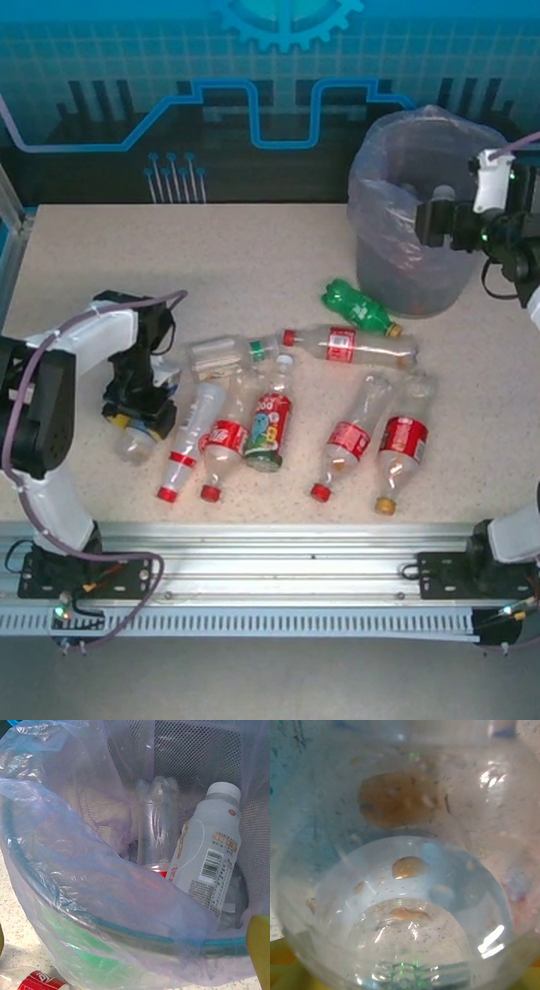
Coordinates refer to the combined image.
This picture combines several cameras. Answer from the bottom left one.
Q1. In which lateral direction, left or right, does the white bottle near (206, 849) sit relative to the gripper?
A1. Right

